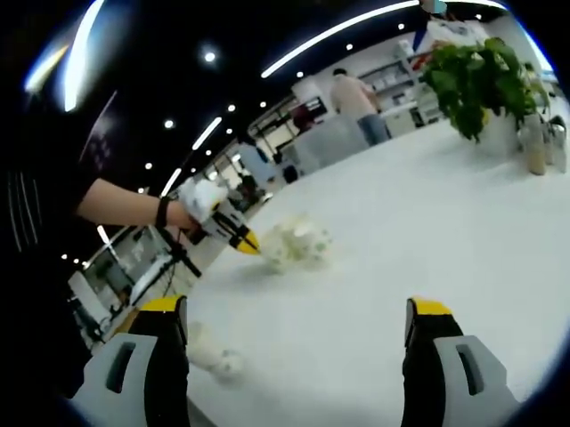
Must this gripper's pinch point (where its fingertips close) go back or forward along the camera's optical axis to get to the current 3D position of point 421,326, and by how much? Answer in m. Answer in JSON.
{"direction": "back", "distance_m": 0.065}

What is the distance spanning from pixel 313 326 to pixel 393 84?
507.1 cm

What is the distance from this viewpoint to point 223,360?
0.205m

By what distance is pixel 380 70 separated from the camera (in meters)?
3.198

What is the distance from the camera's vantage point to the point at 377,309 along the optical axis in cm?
20.7

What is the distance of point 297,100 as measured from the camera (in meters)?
4.537

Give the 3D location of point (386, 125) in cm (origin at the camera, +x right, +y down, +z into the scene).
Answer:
(122.5, -121.9, 210.9)

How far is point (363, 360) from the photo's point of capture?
0.154 m

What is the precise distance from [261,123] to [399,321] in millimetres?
5967

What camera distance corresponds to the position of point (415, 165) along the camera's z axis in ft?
1.570

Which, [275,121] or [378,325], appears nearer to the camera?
[378,325]

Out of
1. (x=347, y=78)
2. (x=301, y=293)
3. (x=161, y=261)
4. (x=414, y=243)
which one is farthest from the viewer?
(x=347, y=78)

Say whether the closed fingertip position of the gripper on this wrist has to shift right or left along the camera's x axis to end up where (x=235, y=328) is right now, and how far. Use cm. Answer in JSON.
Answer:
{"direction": "left", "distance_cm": 12.9}

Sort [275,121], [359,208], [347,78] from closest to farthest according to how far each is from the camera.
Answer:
[359,208]
[347,78]
[275,121]

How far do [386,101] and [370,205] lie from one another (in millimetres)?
4663

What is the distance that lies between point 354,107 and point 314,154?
133.0 cm

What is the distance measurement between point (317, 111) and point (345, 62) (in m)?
2.506

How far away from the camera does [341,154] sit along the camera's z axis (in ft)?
3.518

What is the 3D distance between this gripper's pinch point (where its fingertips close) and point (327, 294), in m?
0.175

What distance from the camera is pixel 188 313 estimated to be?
46.4 cm

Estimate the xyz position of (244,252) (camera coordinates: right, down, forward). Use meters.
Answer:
(-0.102, 0.072, 0.372)

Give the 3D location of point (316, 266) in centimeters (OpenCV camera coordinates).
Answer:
(4.4, 9.8, 36.4)

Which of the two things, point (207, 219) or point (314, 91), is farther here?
point (314, 91)

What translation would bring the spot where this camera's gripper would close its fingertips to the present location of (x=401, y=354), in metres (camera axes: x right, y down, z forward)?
(0.101, 0.090, 0.008)

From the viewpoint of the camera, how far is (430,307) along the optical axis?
0.076m

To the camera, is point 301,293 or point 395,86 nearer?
point 301,293

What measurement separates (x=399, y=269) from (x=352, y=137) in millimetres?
953
